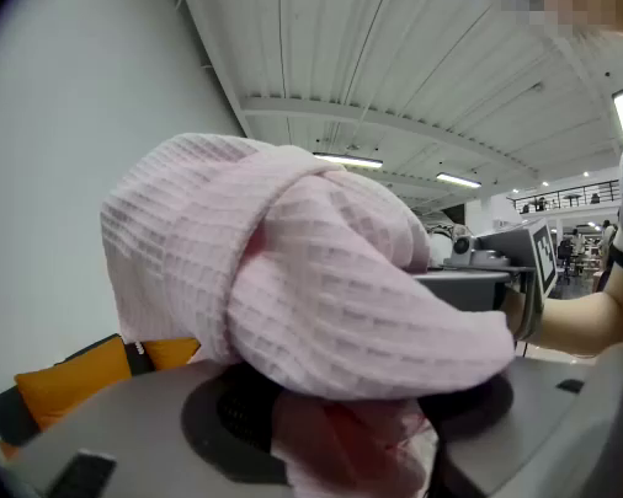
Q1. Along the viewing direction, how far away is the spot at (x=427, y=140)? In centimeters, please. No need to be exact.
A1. 261 centimeters

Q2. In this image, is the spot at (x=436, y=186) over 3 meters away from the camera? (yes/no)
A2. Yes

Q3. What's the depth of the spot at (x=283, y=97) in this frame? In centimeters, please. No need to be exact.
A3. 197 centimeters

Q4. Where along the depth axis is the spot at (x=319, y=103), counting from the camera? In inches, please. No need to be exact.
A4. 79 inches

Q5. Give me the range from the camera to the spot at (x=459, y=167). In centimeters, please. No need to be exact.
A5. 333 centimeters

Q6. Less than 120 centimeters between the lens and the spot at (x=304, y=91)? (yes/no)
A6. No

